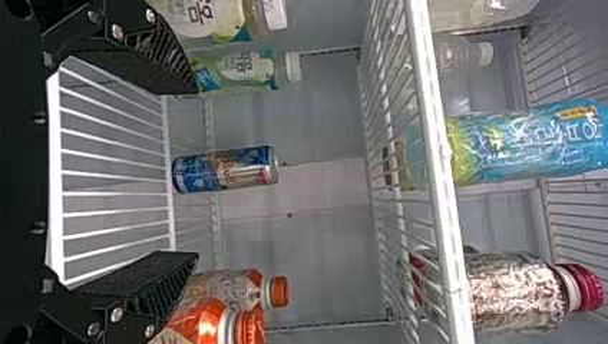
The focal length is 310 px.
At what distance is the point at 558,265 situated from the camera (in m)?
0.271

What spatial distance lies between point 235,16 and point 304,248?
0.391 metres

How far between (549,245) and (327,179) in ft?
1.239

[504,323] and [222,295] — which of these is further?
[222,295]

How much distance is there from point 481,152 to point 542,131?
0.173ft

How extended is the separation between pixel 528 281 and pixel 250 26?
1.033ft

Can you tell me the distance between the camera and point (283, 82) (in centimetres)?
42.6

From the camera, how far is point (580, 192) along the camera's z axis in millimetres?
456

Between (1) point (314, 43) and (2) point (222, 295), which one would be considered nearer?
(2) point (222, 295)

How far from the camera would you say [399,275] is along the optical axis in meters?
0.407

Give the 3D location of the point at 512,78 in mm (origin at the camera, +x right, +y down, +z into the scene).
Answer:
(356, -162, 540)

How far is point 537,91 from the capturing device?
0.505 metres

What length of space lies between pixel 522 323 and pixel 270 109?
0.465 meters

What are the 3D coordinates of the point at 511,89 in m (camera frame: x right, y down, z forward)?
(0.355, -0.143, 0.542)

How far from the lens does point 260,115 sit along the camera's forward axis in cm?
56.8

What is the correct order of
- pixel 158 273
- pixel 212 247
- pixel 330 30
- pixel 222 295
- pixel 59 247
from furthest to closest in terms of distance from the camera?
pixel 212 247, pixel 330 30, pixel 222 295, pixel 59 247, pixel 158 273

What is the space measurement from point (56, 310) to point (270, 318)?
489mm

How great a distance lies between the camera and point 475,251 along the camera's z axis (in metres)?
0.371

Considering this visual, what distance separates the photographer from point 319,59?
0.559 m

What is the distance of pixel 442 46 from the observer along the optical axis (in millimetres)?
378

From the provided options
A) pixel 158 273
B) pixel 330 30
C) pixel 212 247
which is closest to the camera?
pixel 158 273

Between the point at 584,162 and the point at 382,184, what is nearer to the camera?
the point at 584,162

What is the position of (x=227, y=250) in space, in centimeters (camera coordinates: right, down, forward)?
(-14.6, 14.2, 55.5)
